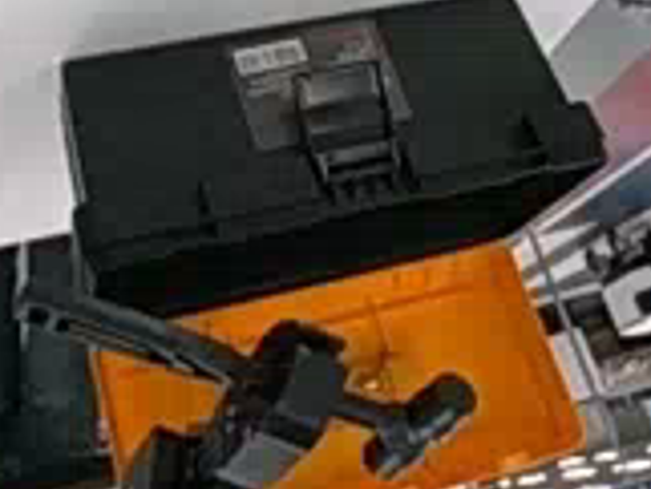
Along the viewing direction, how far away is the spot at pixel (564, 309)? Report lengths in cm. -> 706 cm.
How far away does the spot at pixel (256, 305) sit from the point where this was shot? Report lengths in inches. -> 28 in.
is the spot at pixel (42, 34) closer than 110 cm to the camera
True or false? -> True.
